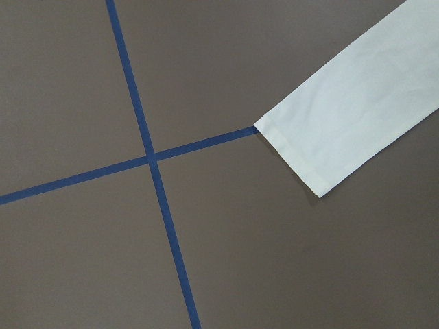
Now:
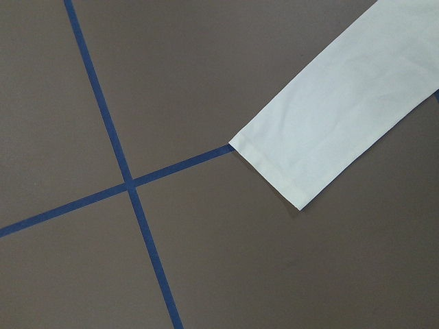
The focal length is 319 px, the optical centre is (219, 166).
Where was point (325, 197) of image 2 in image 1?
[345, 186]
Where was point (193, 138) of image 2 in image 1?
[218, 117]
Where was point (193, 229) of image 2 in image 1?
[211, 208]
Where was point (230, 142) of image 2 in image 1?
[255, 124]
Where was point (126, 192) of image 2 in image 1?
[147, 165]
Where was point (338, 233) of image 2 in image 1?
[355, 223]
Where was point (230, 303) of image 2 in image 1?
[242, 283]
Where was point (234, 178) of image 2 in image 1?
[257, 160]
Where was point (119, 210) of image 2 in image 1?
[138, 182]
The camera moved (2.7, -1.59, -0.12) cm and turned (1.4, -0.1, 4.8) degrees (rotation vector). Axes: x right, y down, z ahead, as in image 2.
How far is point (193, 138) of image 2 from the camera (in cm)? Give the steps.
In image 1: (218, 117)
Lens distortion: small
Without the rotation = (218, 117) rotated by (-1.4, 0.1, -4.8) degrees = (215, 125)
Disparity in x = 215 - 193 = 22 px
Pixels from centre = 215 - 219 = -4 px
Depth = (focal length * move right - pixels from centre * move ahead) / disparity = (319 * 2.7 - (-4) * (-0.12)) / 22 = (861.3 - 0.48) / 22 = 860.82 / 22 = 39.1 cm
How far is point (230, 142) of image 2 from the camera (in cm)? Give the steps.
In image 1: (255, 124)
Lens distortion: small
Without the rotation = (255, 124) rotated by (-1.4, 0.1, -4.8) degrees = (252, 129)
Disparity in x = 252 - 230 = 22 px
Pixels from centre = 252 - 219 = 33 px
Depth = (focal length * move right - pixels from centre * move ahead) / disparity = (319 * 2.7 - 33 * (-0.12)) / 22 = (861.3 - (-3.96)) / 22 = 865.26 / 22 = 39.3 cm
